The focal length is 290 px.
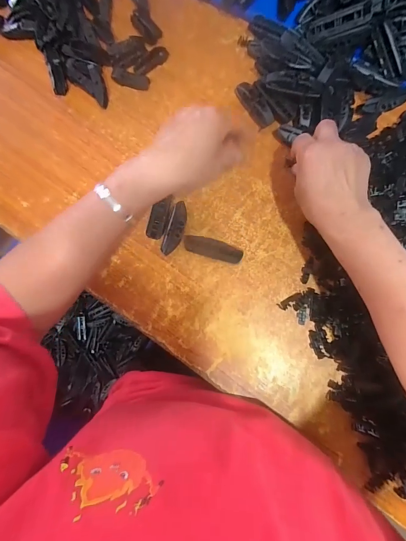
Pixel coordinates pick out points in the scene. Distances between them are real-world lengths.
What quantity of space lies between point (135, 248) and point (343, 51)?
373mm

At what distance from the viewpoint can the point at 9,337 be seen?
242 millimetres

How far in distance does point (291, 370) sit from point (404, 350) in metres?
0.135

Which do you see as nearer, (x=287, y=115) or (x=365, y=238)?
(x=365, y=238)

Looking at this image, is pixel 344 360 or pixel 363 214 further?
pixel 344 360

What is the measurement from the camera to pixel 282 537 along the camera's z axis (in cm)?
19.0

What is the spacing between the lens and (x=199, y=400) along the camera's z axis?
1.114 feet

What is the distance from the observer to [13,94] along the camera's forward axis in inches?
16.42

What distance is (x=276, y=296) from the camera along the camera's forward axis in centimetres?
37.5

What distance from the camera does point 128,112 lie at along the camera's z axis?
0.410 metres

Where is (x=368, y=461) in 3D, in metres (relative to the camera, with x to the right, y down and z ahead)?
(0.196, 0.226, 0.347)

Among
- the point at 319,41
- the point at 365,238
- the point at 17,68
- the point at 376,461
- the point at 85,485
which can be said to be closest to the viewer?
the point at 85,485

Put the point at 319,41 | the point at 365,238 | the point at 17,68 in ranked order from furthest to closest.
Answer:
the point at 17,68, the point at 319,41, the point at 365,238

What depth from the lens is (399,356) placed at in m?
0.265

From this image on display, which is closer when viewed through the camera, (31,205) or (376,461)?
(376,461)

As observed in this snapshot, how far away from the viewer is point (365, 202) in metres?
0.301

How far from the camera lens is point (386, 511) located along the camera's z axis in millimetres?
343

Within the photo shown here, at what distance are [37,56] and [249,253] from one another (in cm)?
41.5

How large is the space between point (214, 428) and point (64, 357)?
0.619m

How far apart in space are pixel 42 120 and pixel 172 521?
48.2 centimetres

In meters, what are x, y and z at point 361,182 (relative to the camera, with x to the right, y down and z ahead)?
(0.166, -0.093, 0.307)

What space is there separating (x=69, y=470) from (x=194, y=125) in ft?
0.961

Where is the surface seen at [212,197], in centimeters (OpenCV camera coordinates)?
(1.3, -9.8, 39.3)
